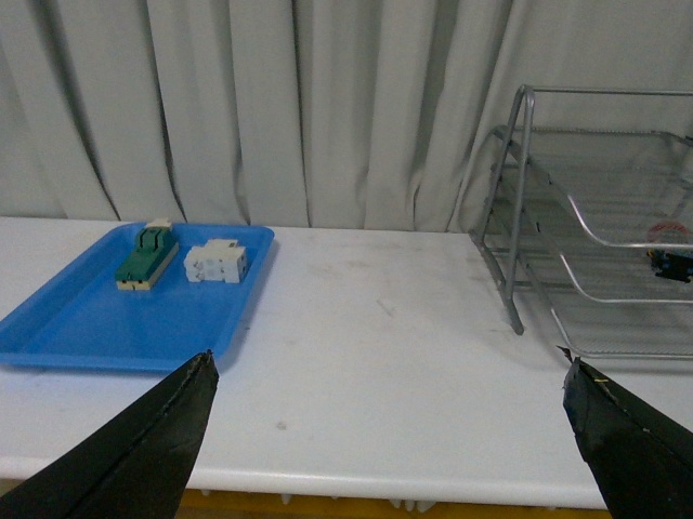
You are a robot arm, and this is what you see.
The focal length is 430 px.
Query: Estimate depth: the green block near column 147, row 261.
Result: about 24 inches
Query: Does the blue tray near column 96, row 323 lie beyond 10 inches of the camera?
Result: yes
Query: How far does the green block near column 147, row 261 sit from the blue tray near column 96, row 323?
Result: about 4 inches
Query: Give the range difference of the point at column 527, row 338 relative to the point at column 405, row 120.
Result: about -5 inches
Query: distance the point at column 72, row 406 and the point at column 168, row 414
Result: about 17 inches
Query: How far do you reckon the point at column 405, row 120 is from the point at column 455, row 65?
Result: about 4 inches
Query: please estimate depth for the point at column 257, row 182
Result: about 28 inches
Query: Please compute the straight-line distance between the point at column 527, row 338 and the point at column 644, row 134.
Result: about 15 inches
